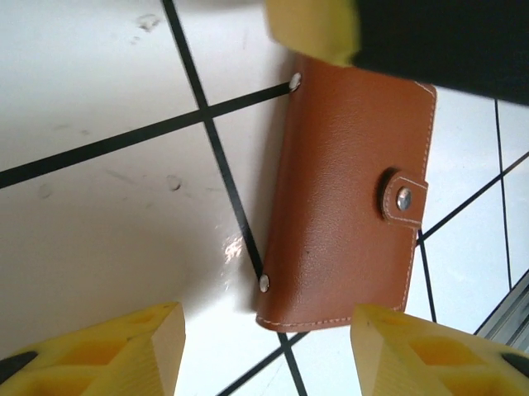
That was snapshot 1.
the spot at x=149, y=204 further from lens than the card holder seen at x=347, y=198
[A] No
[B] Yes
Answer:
A
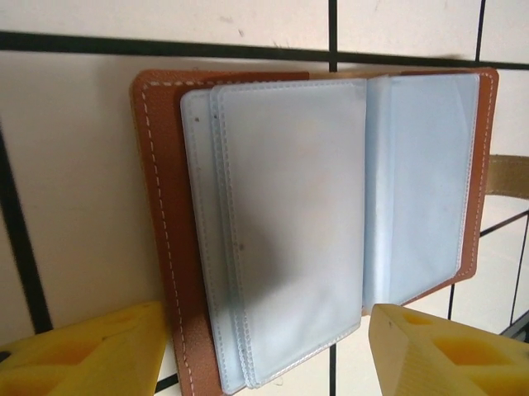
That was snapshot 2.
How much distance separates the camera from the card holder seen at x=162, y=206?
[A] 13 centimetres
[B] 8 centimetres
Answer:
B
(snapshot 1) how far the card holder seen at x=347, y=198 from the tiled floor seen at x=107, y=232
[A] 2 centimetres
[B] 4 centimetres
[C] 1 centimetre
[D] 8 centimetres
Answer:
D
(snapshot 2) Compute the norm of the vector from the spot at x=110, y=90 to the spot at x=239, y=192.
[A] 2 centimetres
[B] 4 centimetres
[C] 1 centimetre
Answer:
B
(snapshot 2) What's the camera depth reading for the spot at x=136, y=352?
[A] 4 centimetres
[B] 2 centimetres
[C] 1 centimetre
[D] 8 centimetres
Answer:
D
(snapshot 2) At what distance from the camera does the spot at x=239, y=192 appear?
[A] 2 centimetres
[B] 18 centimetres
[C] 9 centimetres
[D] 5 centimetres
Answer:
C
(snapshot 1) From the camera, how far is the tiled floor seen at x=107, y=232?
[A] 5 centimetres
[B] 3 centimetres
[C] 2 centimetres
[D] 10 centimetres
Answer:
D
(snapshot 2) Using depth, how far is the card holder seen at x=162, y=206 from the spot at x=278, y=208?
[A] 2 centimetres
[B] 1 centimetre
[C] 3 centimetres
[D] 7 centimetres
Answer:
C
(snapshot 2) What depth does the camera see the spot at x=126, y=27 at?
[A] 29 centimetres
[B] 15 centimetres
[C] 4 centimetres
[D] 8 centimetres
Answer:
D
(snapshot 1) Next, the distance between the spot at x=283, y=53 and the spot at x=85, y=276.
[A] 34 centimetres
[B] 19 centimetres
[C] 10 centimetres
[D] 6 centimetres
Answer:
C
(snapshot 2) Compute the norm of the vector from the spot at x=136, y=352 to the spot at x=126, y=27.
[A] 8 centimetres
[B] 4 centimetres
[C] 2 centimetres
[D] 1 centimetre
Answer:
A
